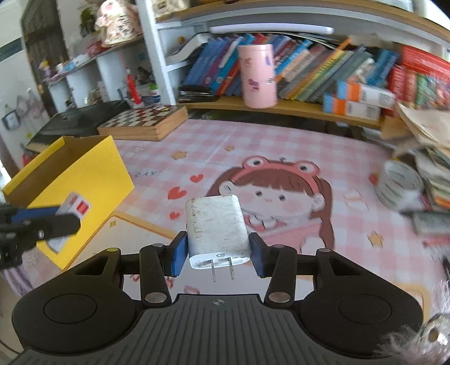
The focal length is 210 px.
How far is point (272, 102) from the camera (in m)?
0.480
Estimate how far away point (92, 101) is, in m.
1.005
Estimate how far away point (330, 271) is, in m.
0.064
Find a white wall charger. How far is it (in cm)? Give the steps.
Pixel: (217, 229)
Opposite edges: (188, 240), (248, 235)
Size in pixels = sqrt((248 - 188)^2 + (240 - 235)^2) = 60 px
Actual size: about 3.6 cm
Depth = focal length * actual size / size in pixels = 210 * 3.6 / 60 = 12.6 cm
